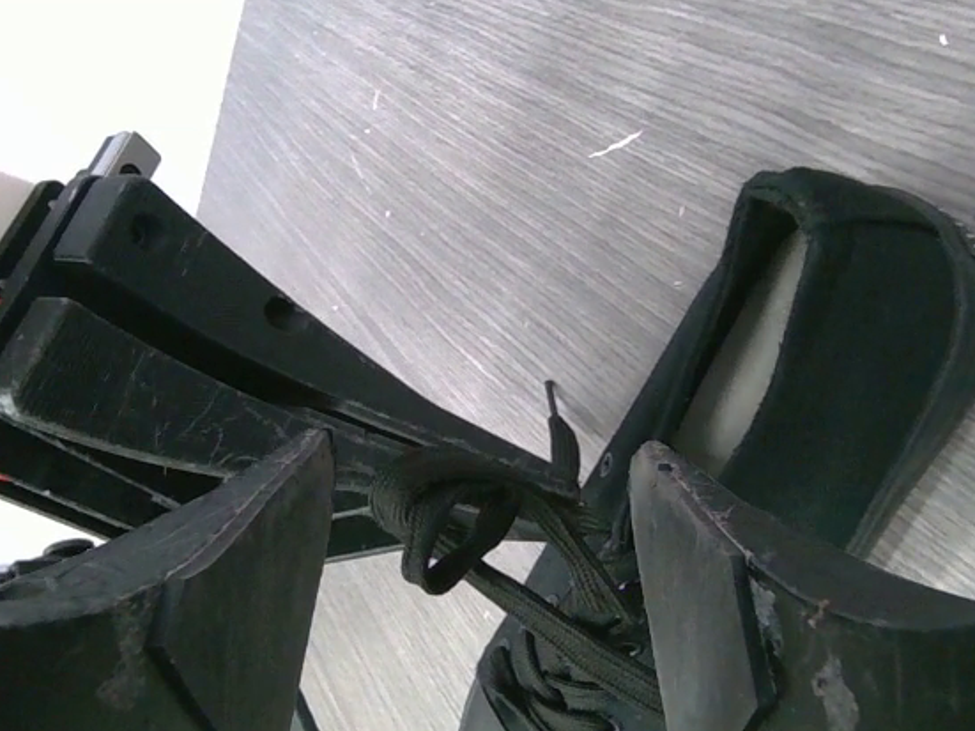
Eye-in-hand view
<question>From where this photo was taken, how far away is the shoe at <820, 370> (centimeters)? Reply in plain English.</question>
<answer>The shoe at <820, 370> appears at a camera distance of 16.4 cm.</answer>
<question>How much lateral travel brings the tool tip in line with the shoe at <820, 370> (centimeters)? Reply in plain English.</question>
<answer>Centering the tool tip on the shoe at <820, 370> calls for a sideways translation of 7.3 cm to the right.</answer>
